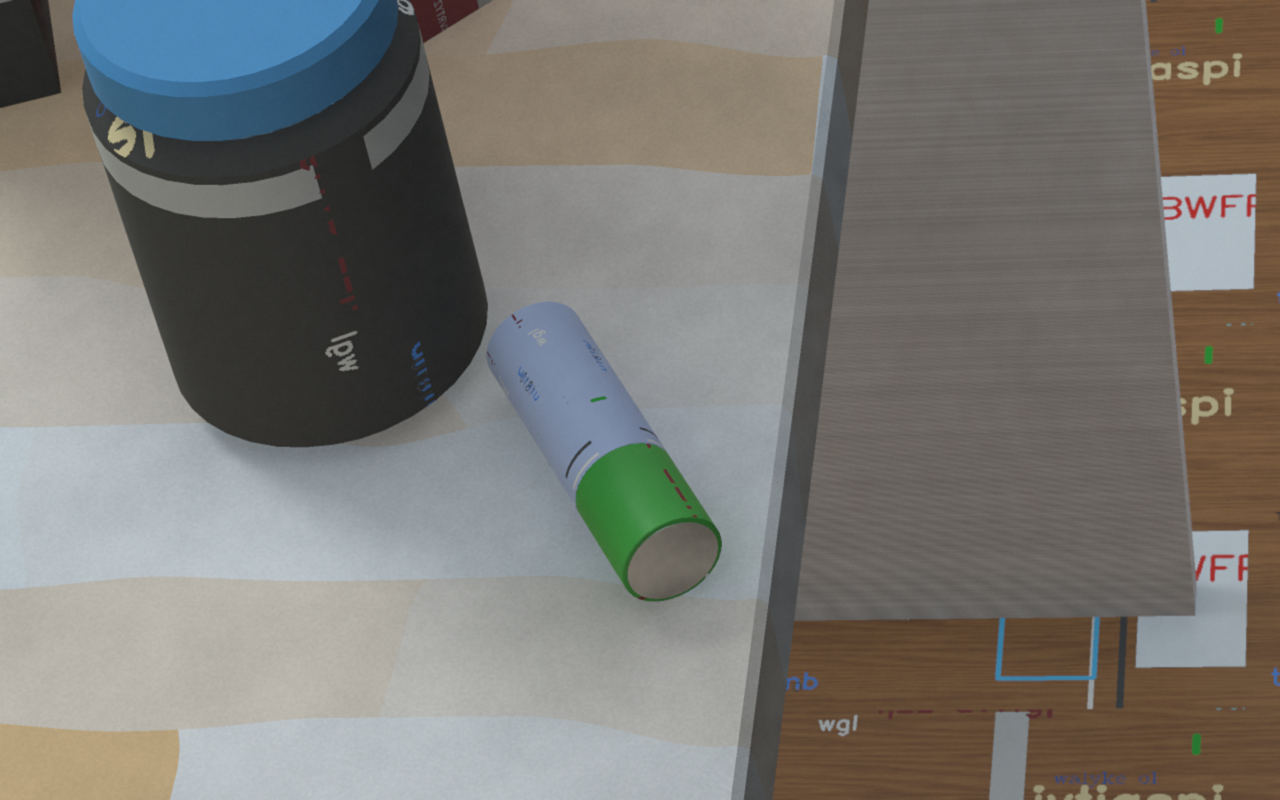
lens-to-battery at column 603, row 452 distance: 79.5 cm.
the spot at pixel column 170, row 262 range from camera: 80.2 cm.
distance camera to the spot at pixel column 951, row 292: 183.0 cm.
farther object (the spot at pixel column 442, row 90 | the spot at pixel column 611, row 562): The spot at pixel column 442, row 90.
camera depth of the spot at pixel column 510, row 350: 82.2 cm.
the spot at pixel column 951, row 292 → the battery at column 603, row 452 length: 104.7 cm.
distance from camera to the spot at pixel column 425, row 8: 91.6 cm.
